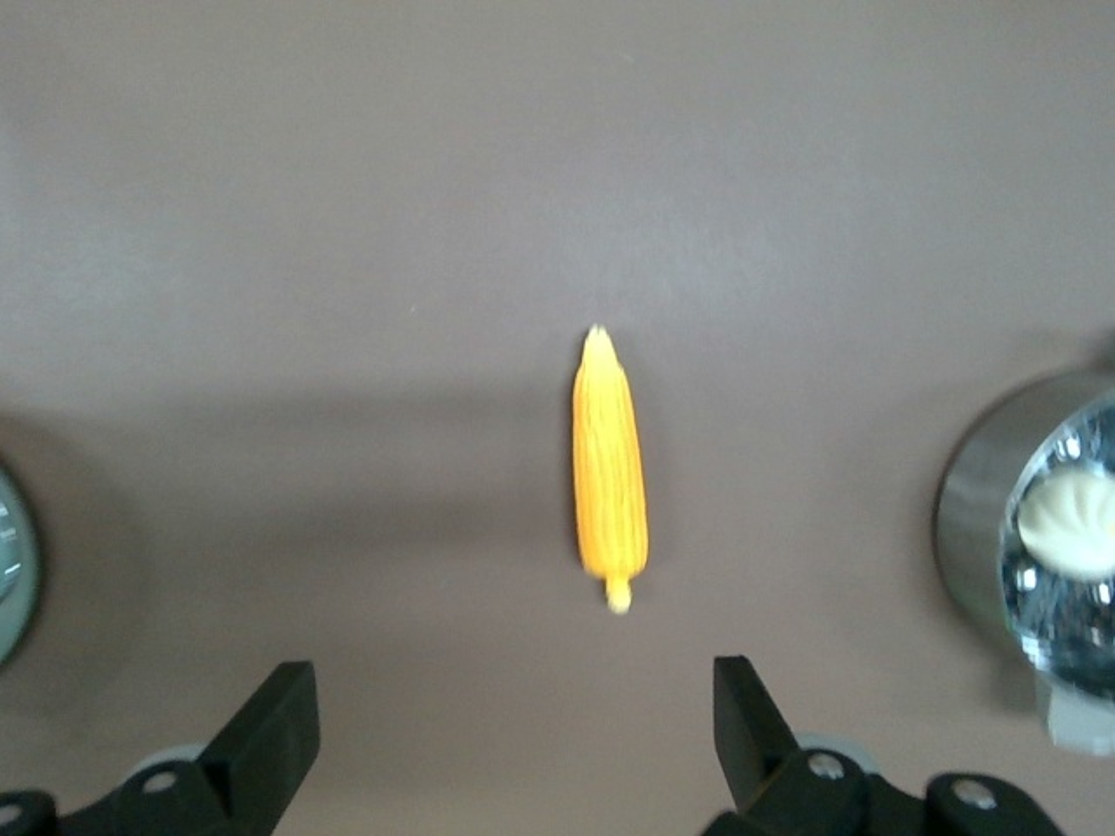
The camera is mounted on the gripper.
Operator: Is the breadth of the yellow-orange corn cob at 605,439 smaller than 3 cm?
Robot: No
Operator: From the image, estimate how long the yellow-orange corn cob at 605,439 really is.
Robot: About 21.6 cm
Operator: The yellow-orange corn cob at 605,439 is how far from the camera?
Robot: About 47.6 cm
